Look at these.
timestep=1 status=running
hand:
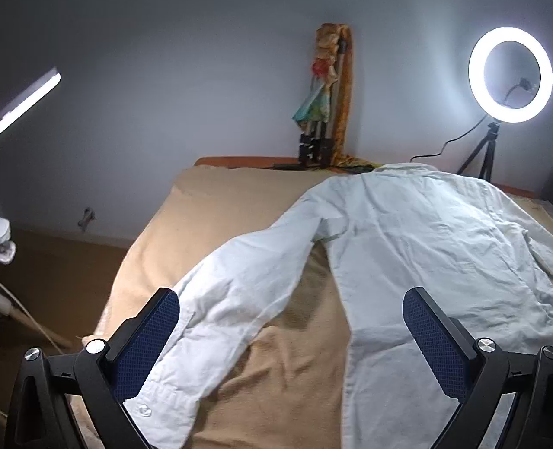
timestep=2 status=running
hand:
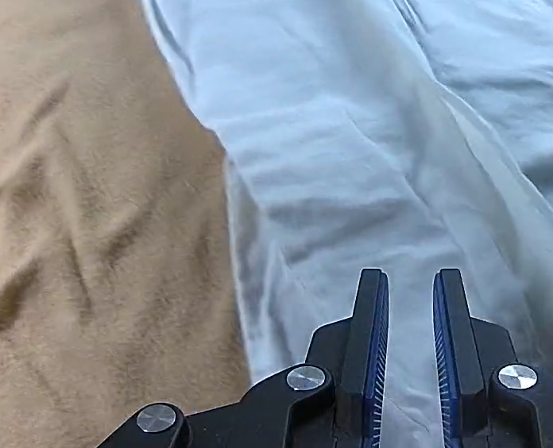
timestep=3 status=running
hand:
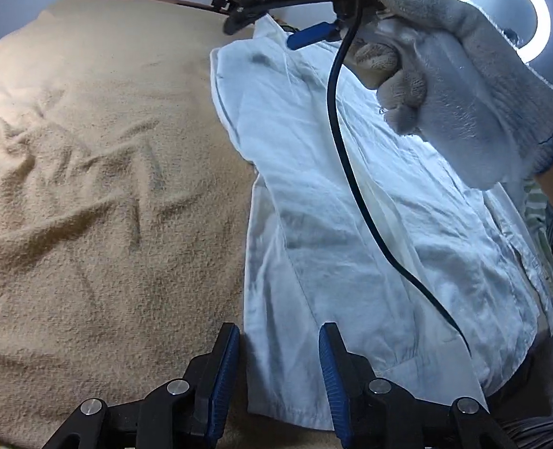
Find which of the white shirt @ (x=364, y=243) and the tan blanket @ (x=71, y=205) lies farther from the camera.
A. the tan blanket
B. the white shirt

B. the white shirt

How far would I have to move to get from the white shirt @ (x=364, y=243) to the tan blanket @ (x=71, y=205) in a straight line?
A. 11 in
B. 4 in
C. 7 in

C. 7 in

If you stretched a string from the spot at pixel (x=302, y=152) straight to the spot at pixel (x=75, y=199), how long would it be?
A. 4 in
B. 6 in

B. 6 in

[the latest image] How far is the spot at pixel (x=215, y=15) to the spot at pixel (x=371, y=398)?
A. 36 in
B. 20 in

B. 20 in

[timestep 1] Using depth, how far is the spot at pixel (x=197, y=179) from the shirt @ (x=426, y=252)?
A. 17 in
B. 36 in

A. 17 in

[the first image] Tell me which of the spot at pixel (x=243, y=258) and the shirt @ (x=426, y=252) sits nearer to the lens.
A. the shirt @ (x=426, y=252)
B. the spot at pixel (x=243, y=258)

B. the spot at pixel (x=243, y=258)

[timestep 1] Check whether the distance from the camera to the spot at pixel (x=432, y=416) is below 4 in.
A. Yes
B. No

B. No

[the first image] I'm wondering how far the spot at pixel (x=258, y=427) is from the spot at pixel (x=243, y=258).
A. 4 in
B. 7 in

B. 7 in

